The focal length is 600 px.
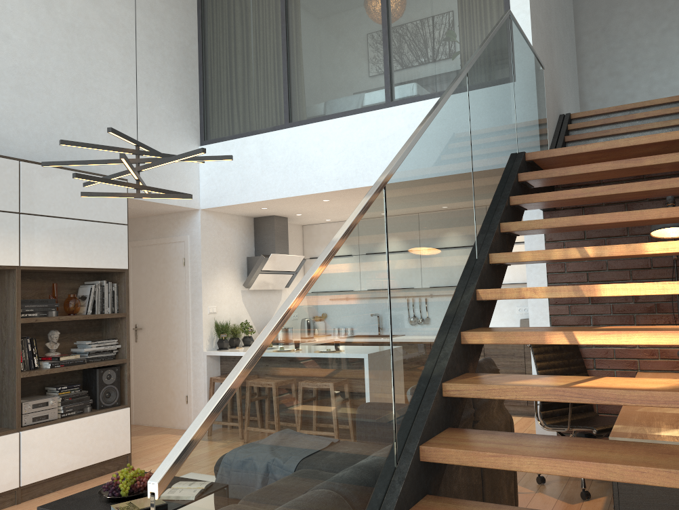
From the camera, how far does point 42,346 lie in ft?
15.9

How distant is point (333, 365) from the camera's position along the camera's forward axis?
5.43ft

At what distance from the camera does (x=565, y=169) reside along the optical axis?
352cm

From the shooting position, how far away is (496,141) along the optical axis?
135 inches

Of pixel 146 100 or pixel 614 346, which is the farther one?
pixel 146 100

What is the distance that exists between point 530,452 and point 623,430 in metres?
1.00

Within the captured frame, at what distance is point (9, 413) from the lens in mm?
4334

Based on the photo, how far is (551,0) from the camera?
6.00m

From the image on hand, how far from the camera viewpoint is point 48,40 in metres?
5.09

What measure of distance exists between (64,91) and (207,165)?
1723 millimetres

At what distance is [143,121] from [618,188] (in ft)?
14.9

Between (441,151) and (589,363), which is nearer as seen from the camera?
(441,151)

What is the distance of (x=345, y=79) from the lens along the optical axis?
5827 millimetres

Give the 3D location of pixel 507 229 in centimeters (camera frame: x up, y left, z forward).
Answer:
(13, -88, 317)

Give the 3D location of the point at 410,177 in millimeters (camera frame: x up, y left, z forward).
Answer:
(290, -265, 2245)

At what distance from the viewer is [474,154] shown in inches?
118

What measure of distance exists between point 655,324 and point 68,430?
14.7 ft

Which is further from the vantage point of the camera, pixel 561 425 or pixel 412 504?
pixel 561 425

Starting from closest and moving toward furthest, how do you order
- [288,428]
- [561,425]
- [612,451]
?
[288,428] → [612,451] → [561,425]

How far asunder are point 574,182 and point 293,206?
352 centimetres

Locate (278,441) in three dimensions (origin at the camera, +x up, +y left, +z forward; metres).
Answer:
(-0.44, 0.14, 1.41)

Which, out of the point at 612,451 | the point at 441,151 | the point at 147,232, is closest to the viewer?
the point at 612,451

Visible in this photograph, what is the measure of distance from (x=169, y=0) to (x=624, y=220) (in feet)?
17.6
